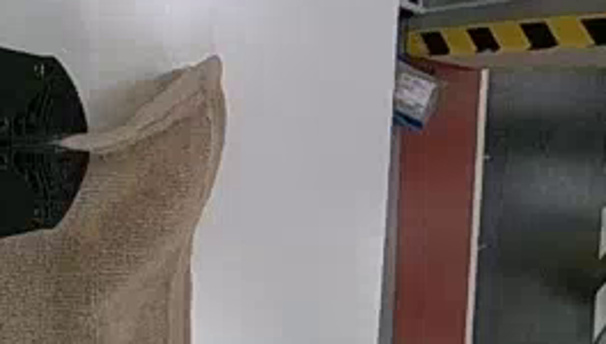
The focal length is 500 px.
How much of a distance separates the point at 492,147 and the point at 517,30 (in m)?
1.37

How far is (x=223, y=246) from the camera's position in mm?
299

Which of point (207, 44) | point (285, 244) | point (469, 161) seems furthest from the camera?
point (469, 161)

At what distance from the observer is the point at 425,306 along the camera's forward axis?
257.9 cm

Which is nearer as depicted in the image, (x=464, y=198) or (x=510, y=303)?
(x=464, y=198)

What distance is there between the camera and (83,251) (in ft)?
0.74

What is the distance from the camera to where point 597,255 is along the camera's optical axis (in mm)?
5775

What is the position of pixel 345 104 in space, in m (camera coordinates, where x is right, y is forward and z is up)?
(0.031, 0.376, 0.051)

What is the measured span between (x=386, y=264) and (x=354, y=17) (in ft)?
6.51

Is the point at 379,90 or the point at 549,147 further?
the point at 549,147

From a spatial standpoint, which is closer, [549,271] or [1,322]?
[1,322]

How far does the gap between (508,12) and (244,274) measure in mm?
1791

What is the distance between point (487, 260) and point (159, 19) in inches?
126.36

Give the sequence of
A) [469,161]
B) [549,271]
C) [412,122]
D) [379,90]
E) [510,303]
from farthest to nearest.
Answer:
1. [549,271]
2. [510,303]
3. [469,161]
4. [412,122]
5. [379,90]

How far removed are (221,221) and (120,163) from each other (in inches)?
3.08

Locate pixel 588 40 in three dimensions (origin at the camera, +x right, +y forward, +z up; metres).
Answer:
(0.934, 1.698, 0.437)

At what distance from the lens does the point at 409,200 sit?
235.6 cm

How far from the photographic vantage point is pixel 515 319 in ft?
12.08

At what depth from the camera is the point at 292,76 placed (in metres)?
0.33

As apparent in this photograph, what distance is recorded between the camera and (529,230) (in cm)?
377.1

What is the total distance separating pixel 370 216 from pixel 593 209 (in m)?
5.78

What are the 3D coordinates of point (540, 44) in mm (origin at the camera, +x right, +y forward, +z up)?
(827, 1799, 450)

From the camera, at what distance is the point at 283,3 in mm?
313
